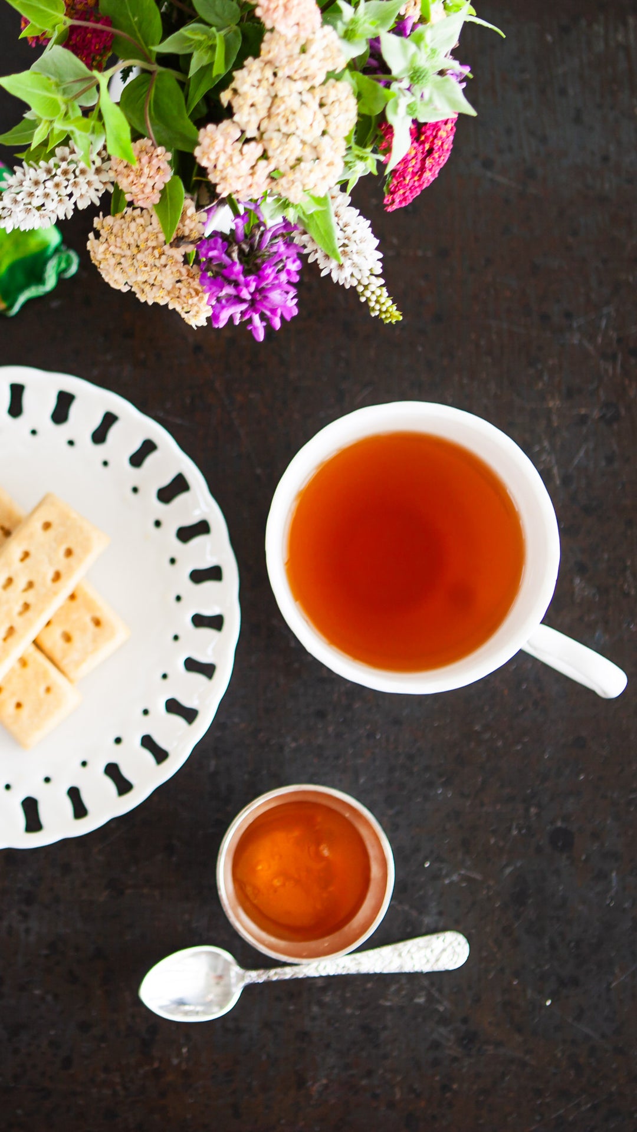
Determine the distance from the amber tea in cup at 406,552 to the shortbread cookie at 82,633. Give it in inches. Answer: ~4.7 in
How far is the amber tea in cup from me, looking through this camera, in inches? Answer: ~16.9 in
Estimate how far from the lens the shortbread cookie at 82,633 is. Give it in inches. Answer: ~17.0 in
the depth at the white teacup, in inches? Answer: ~15.7 in
From the camera's point of view, is the engraved spoon handle at 380,959 more than 8 in away? Answer: yep
For this image, determine the depth of the spot at 490,519. Give it in inches. Answer: ~16.5 in
What's the z-distance of the spot at 85,801 from the camera, in inches? Answer: ~17.1 in
How far from the camera would you say the spot at 313,581 is, in inches? Answer: ~16.8 in
